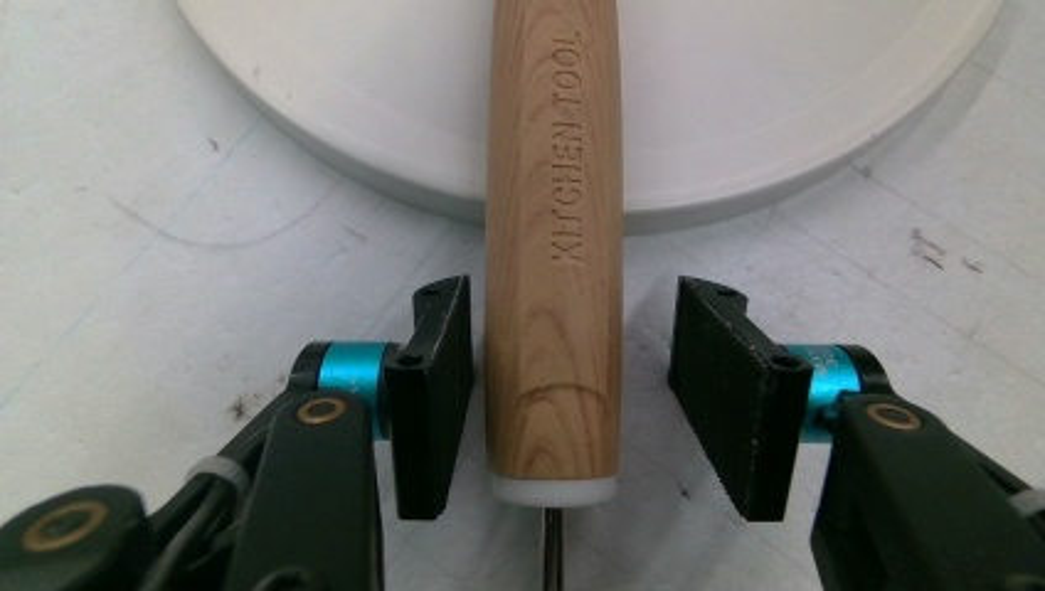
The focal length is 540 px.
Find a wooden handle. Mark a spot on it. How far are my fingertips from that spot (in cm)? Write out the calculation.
Where the fingertips would meet: at (571, 325), depth: about 11.2 cm
Wooden handle: at (553, 198), depth: about 7.5 cm
Ahead = object depth - fingertip depth = 7.5 - 11.2 = -3.7 cm
Right of the fingertips: about -0.6 cm
Down from the fingertips: about -2.0 cm
Straight-line distance = sqrt(ahead^2 + right^2 + down^2) = sqrt((-3.7)^2 + (-0.6)^2 + (-2.0)^2) = 4.2 cm
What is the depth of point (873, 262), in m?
0.113
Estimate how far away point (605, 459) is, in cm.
7.2
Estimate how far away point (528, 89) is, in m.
0.078
